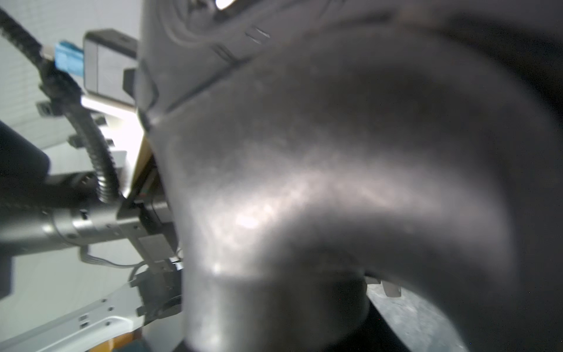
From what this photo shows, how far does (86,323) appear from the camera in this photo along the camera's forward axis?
27.7 cm

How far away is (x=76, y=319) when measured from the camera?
0.908ft

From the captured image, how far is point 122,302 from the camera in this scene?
0.308 metres

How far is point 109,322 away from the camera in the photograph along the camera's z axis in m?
0.292

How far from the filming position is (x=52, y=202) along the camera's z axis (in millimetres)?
130

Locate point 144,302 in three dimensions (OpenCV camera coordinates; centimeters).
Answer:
(-22.3, 19.3, 32.0)

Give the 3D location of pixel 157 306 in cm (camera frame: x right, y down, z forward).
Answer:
(-21.1, 20.7, 33.3)

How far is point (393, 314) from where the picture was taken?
26.0 centimetres

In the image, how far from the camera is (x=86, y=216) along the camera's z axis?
0.471 feet

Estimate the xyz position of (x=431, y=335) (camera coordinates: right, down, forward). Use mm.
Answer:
(181, 181, 238)

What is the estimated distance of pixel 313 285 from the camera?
0.061 meters

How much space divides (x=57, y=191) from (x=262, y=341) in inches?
6.36

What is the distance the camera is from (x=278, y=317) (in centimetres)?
5.8

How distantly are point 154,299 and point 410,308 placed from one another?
1.270 ft

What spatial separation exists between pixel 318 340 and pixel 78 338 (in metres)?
0.392
